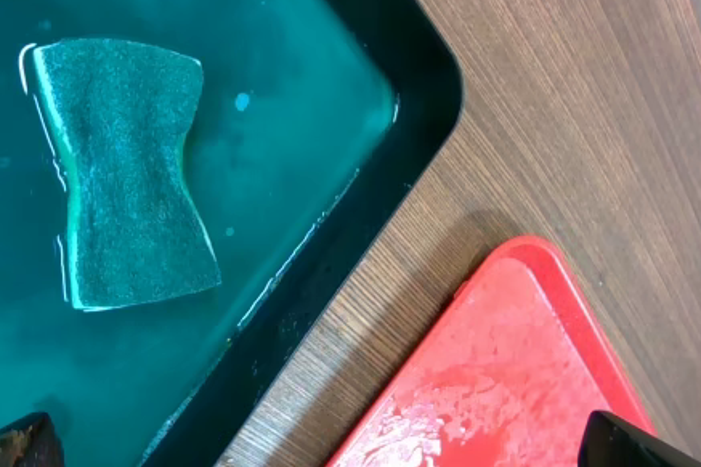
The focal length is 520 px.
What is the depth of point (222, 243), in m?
0.224
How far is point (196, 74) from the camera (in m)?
0.186
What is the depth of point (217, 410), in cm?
21.0
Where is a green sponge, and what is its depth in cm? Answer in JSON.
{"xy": [119, 85], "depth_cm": 17.1}
